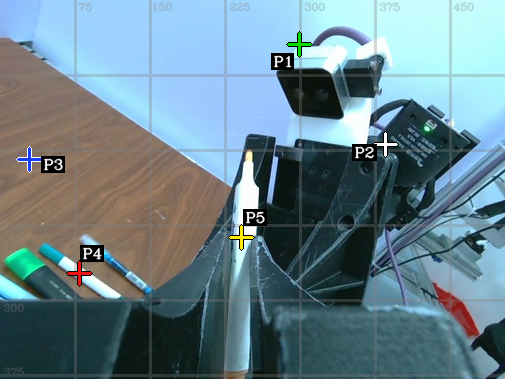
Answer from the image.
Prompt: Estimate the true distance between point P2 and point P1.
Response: 48.7cm.

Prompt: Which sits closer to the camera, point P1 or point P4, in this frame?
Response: Point P4.

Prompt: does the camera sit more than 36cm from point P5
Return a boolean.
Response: False

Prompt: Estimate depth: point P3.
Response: 47.5cm.

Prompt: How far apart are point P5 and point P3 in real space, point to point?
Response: 47.9cm.

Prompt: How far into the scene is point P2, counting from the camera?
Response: 24.5cm.

